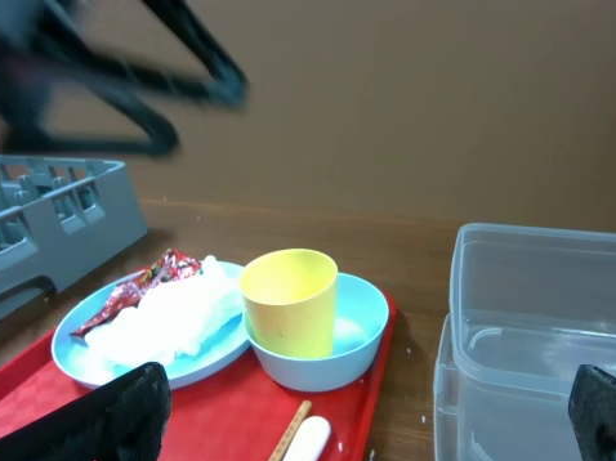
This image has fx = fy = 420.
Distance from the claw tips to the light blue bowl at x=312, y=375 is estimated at twenty-three centimetres.
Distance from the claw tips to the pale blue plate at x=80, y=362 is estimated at thirty-six centimetres.
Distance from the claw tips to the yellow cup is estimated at twenty-seven centimetres.
